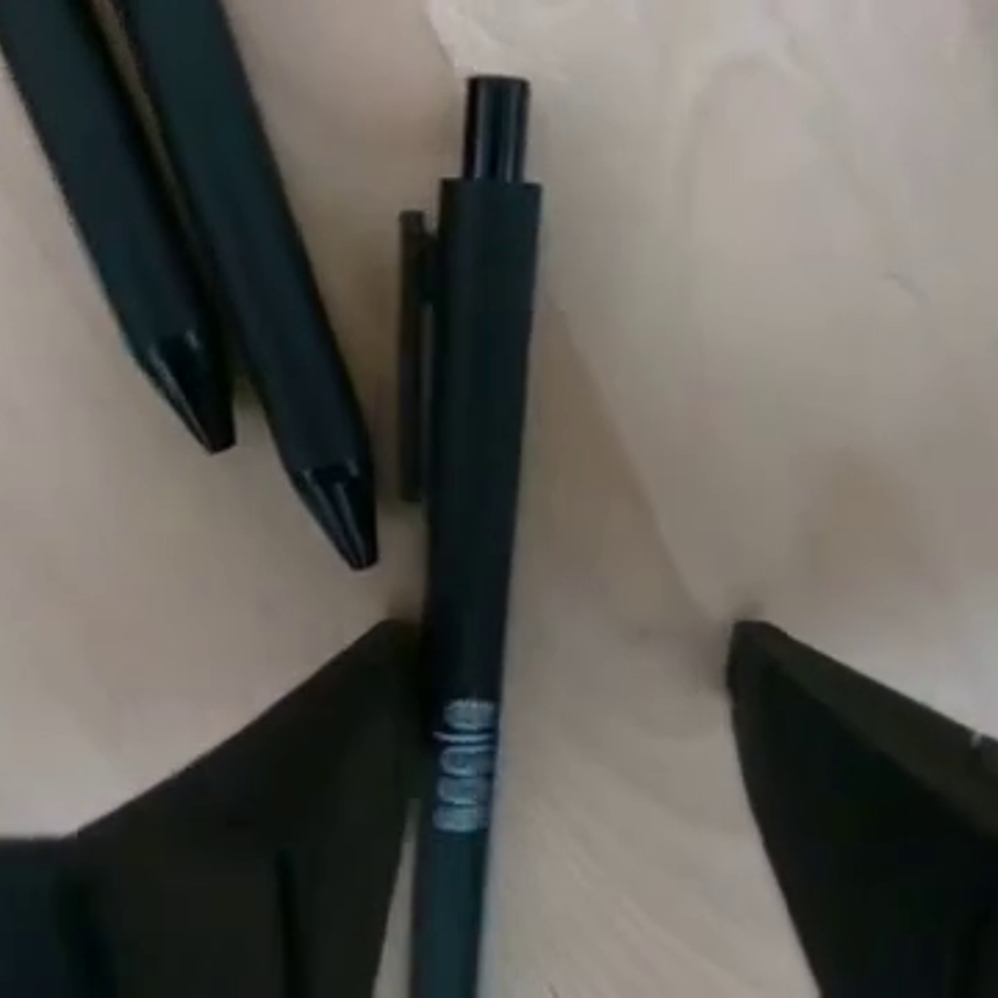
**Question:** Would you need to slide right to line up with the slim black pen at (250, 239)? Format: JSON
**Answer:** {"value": false}

